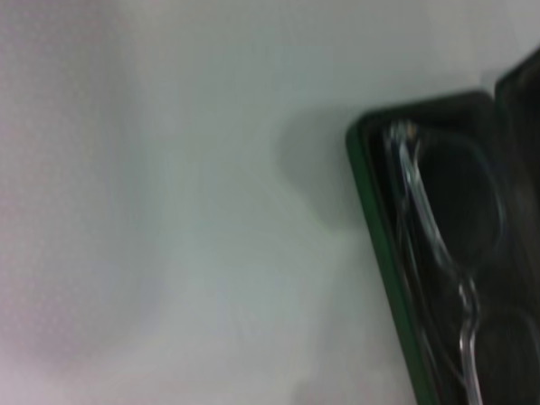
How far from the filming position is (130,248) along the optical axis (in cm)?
21.0

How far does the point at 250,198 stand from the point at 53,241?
75mm

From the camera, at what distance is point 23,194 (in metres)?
0.206

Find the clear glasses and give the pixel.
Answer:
[450, 279]

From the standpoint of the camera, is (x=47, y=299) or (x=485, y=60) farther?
(x=485, y=60)

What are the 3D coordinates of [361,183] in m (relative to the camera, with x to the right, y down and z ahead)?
(0.038, -0.008, 0.228)

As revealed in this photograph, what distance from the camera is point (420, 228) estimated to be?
219 mm

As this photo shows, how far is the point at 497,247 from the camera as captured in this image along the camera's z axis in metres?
0.223

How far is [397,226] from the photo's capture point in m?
0.221

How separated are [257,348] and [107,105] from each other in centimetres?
11.1

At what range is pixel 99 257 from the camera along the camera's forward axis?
8.17 inches

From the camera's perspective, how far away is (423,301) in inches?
8.53

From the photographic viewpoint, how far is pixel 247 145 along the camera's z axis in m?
0.224

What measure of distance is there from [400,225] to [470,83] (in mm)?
80

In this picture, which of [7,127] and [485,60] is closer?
[7,127]

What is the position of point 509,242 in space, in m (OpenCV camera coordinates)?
(0.098, 0.017, 0.224)

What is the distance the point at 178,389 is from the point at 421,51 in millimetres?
175
